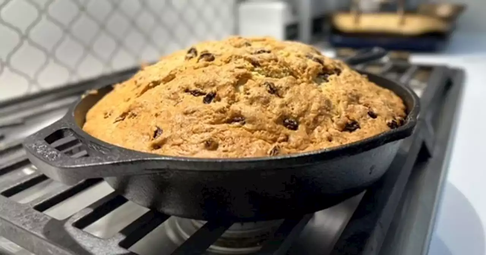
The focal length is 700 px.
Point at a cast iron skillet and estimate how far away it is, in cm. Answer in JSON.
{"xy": [222, 176], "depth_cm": 49.8}
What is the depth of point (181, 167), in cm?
48.9
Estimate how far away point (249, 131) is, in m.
0.558
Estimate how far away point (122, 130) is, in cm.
58.4
